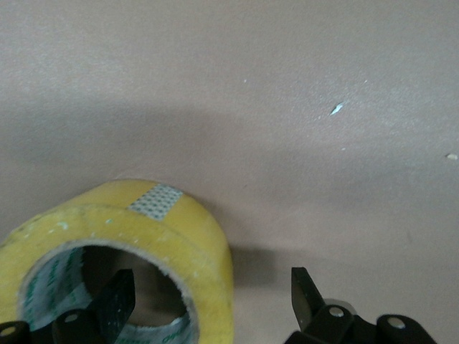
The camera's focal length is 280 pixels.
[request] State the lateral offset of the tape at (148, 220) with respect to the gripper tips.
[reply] left 0.9 in
